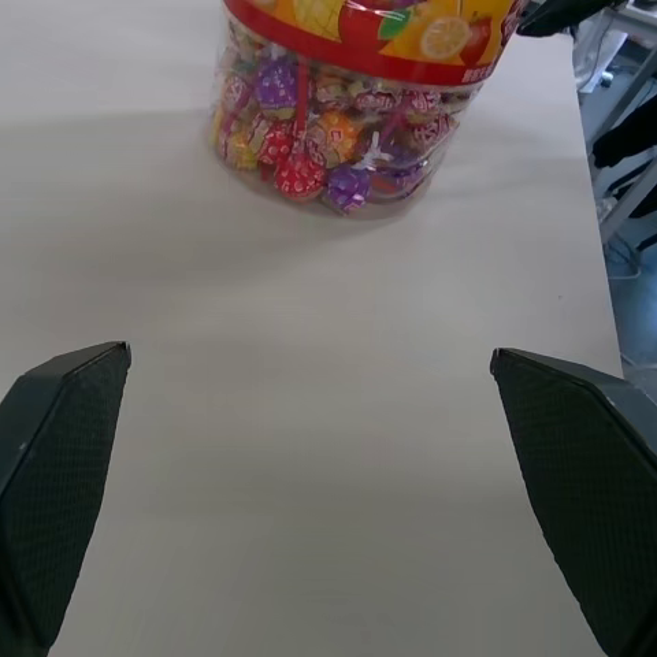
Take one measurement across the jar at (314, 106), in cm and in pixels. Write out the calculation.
Physical size ≈ 12.6 cm
Opposite edges: (214, 106), (466, 106)
Apparent size = 466 − 214 = 252 px
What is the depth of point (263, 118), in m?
0.262
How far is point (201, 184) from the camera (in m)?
0.295
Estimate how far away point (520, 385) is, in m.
0.093
